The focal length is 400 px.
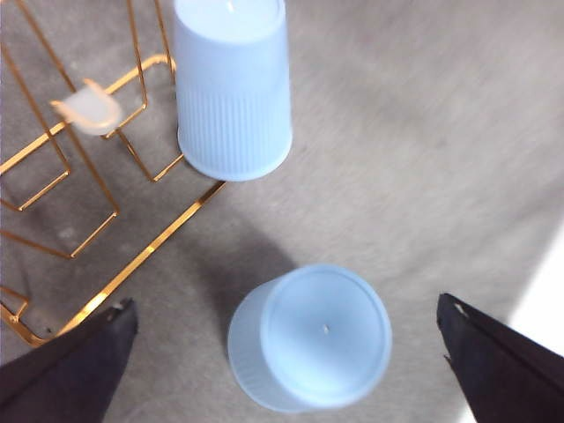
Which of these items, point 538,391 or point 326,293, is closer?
point 538,391

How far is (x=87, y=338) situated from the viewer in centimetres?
9.7

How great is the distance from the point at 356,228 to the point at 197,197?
13.2cm

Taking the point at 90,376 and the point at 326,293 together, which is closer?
the point at 90,376

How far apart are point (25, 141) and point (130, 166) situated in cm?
8.3

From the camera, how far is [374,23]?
0.423 meters

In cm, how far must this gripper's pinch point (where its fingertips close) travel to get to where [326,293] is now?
5.4

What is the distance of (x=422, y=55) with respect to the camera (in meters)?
0.416

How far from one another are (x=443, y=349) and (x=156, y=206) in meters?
0.245

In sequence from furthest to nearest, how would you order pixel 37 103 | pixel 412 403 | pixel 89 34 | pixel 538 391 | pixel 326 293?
pixel 89 34, pixel 37 103, pixel 412 403, pixel 326 293, pixel 538 391

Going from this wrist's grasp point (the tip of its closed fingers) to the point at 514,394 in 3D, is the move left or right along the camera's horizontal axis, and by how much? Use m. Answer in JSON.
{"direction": "right", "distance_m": 0.048}

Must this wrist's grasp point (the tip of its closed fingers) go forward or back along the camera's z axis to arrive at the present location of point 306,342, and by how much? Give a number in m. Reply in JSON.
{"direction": "forward", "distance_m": 0.042}

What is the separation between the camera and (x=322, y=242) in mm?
321

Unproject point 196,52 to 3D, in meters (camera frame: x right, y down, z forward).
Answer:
(-0.048, -0.084, 0.211)

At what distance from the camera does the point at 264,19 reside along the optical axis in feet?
0.691

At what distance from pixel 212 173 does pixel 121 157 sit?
9.1cm

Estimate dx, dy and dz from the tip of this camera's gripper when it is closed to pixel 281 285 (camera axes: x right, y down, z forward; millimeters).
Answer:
(-4, 2, 50)

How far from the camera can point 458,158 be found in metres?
0.372

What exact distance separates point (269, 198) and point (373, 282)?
107 mm

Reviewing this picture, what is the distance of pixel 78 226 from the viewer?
11.73 inches

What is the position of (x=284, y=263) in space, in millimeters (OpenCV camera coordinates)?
(-3, 40, 310)

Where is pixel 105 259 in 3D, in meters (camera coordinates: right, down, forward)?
(-0.133, 0.035, 0.292)

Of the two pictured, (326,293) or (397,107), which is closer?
(326,293)

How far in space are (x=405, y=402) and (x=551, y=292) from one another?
0.522ft

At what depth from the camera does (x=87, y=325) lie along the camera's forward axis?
0.338ft

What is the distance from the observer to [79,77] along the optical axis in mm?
344

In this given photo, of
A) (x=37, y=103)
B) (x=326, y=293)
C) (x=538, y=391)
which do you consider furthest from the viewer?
(x=37, y=103)
